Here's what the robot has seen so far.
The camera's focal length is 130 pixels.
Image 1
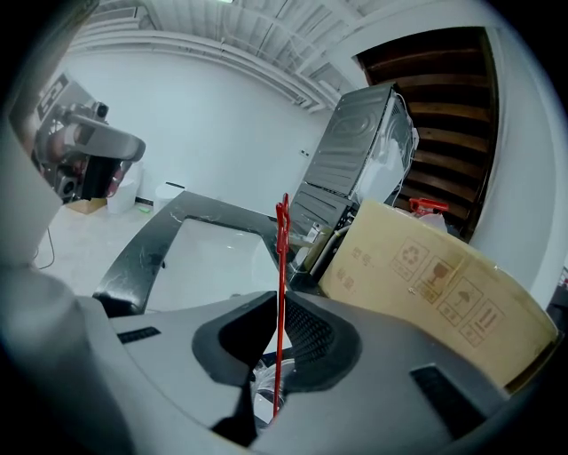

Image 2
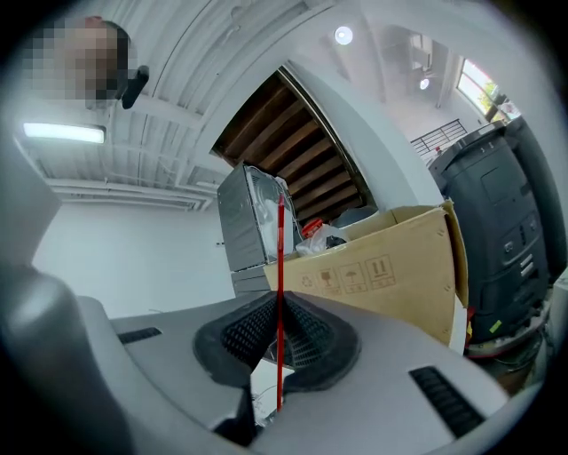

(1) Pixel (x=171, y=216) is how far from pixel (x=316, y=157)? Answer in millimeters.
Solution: About 2802 mm
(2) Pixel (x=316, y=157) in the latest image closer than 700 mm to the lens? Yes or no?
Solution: No
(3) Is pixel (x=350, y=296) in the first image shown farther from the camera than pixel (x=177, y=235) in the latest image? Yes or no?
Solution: No
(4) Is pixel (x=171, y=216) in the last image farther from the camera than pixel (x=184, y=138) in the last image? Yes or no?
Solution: Yes
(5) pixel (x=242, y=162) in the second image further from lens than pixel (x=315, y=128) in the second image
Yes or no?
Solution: No
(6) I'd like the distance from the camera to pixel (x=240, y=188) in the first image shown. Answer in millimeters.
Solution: About 2426 mm
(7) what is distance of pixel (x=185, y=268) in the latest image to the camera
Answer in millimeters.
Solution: About 2074 mm
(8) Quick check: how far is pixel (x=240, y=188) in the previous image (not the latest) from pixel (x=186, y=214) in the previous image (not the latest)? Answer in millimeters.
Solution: About 2151 mm
